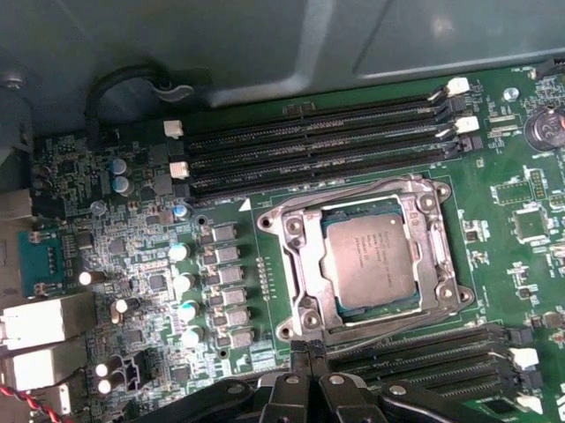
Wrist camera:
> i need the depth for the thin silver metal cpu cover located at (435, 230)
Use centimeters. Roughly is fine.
18cm.
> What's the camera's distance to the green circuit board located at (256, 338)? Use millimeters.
172mm.
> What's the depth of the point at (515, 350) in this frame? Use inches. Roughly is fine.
6in.
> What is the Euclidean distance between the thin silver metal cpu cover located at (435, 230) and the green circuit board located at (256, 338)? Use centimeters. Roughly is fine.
11cm.
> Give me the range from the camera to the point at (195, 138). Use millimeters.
177mm.
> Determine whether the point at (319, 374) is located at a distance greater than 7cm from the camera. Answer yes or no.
Yes.
